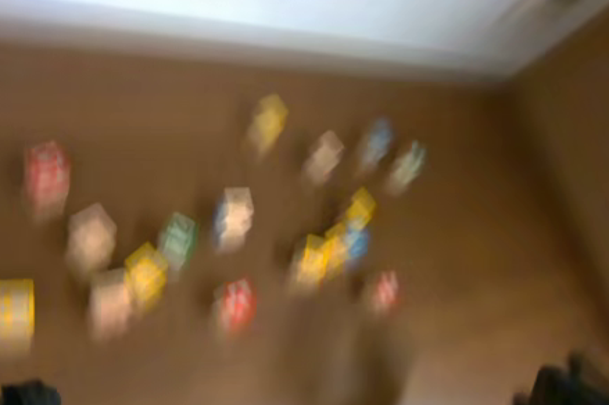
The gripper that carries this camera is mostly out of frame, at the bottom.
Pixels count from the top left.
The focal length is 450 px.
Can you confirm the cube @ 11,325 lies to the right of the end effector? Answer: nope
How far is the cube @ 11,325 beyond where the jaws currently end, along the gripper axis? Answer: 0.244 metres
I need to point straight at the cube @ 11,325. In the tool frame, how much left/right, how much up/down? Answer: left 0.231 metres; down 0.161 metres
